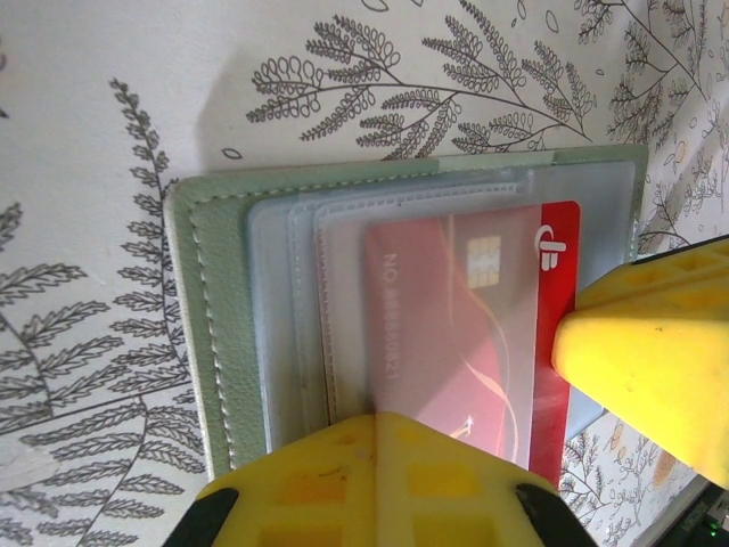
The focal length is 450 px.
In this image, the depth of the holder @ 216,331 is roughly 0.076 meters.
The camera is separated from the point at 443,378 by 0.105 meters.
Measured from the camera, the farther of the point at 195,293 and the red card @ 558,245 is the red card @ 558,245.
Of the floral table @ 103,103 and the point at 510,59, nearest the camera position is the floral table @ 103,103.
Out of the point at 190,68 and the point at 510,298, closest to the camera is the point at 190,68.
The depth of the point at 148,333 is 0.072 meters.
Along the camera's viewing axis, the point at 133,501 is 0.077 meters out.
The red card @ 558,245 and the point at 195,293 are 0.093 meters apart.
